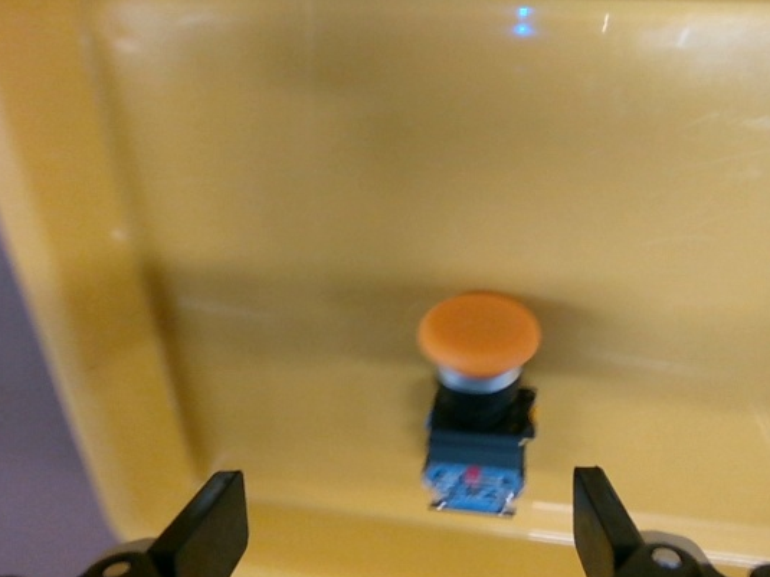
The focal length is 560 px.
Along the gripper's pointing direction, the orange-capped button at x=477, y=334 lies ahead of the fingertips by 2 centimeters.
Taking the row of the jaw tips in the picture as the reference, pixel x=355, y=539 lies below it.
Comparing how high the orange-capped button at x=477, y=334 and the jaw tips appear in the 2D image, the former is higher.
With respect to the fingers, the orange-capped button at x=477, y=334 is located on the right.
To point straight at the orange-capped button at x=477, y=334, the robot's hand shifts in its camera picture up.
